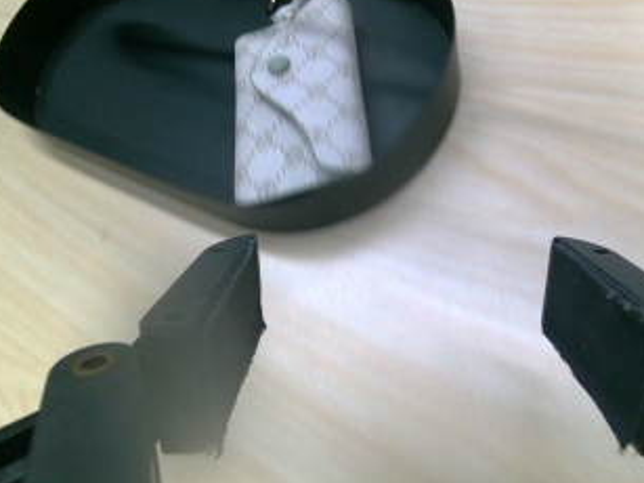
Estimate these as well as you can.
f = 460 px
The camera is separated from pixel (x=395, y=51) by 22.4 cm.
The camera is separated from pixel (x=414, y=150) by 18.4 cm.
The camera is separated from pixel (x=552, y=183) by 17.4 cm.
The camera is separated from pixel (x=129, y=103) by 28.2 cm.
